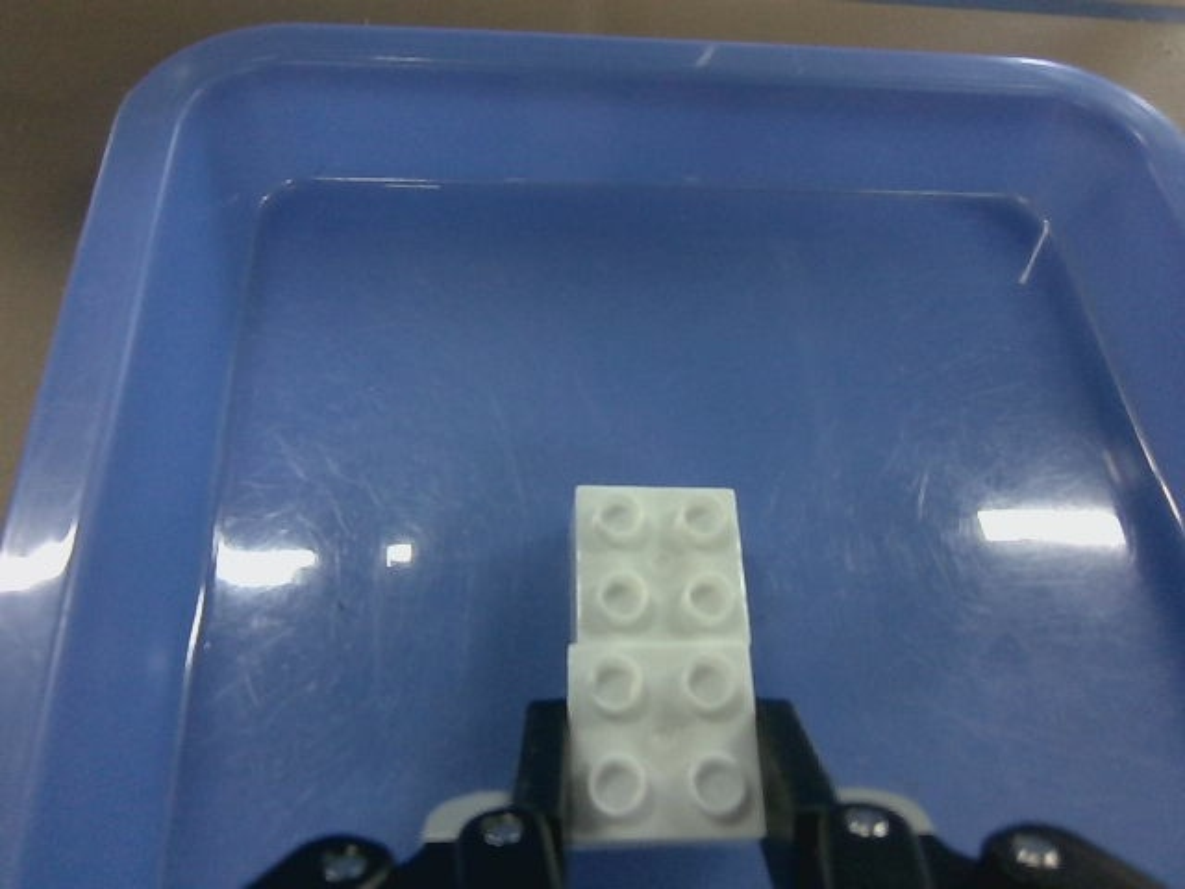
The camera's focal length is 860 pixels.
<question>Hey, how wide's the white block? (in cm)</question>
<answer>3.2 cm.</answer>
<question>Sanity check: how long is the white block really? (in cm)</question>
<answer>6.3 cm.</answer>
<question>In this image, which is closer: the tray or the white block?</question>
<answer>The white block.</answer>
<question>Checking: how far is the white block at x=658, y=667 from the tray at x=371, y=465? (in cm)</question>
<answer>8.0 cm.</answer>
